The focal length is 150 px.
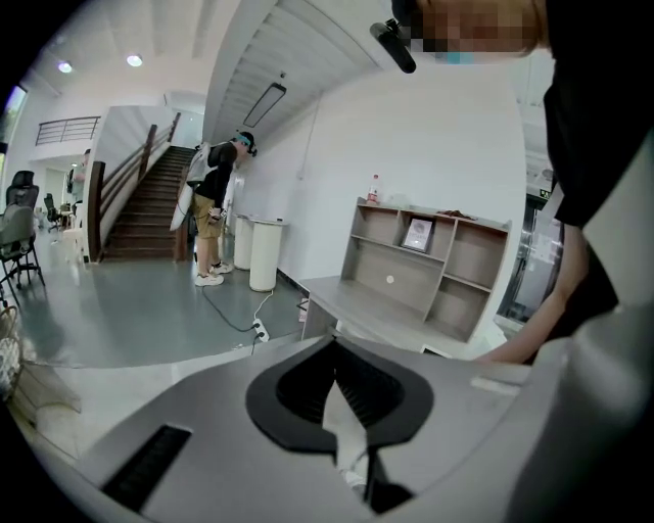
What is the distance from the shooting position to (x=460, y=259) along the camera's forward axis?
708 mm

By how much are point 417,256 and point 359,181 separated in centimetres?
74.1

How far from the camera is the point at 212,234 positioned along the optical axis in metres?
1.273

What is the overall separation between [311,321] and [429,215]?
0.998 m

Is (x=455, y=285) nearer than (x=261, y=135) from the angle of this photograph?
Yes

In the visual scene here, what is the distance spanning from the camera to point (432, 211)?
0.790 meters

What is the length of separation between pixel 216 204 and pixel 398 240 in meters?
1.500

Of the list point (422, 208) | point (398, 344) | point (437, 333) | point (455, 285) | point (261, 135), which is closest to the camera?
point (398, 344)

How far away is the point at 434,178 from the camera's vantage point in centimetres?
76.5

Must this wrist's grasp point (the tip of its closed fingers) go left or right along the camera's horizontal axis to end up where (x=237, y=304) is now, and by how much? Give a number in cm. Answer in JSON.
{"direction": "left", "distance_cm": 82.9}

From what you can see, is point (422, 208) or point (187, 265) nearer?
point (422, 208)

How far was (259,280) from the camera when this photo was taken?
5.046 ft

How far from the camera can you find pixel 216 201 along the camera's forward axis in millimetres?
1139

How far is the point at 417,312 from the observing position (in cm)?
83.0

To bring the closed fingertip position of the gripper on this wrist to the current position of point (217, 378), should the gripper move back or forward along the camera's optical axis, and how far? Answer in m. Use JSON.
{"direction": "back", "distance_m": 0.053}

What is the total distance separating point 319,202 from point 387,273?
37.58 inches

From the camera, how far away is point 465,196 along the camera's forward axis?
656mm

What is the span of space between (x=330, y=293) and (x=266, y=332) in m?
0.537

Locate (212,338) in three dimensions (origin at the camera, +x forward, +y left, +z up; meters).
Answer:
(0.795, 0.763, -0.506)

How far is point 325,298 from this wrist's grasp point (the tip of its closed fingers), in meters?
0.706

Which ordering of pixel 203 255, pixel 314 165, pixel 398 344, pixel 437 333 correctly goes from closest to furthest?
pixel 398 344
pixel 437 333
pixel 203 255
pixel 314 165

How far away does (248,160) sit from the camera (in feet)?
11.268

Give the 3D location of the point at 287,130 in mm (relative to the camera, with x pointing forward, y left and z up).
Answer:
(2016, 685, 2121)

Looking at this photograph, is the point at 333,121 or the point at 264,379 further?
the point at 333,121

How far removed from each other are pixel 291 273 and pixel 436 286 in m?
1.551

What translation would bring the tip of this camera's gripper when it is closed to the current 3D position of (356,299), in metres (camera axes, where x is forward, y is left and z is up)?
(0.750, -0.142, -0.170)

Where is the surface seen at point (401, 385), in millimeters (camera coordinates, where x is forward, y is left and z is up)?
(55, -32, -57)
